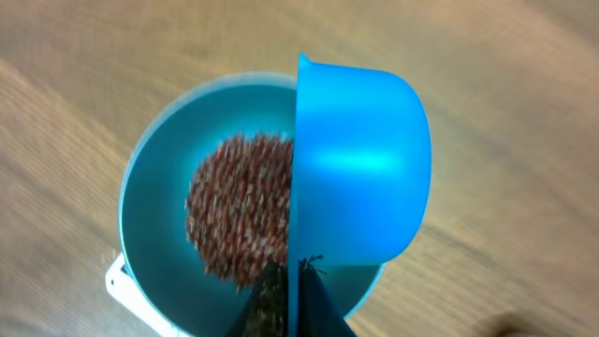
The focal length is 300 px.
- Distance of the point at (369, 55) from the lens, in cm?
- Looks like 31 centimeters.
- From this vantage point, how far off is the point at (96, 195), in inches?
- Depth: 11 inches.
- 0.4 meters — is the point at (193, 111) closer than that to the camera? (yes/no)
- Yes.
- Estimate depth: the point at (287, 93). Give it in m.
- About 0.20 meters from the camera.
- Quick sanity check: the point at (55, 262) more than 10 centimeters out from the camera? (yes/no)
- Yes.
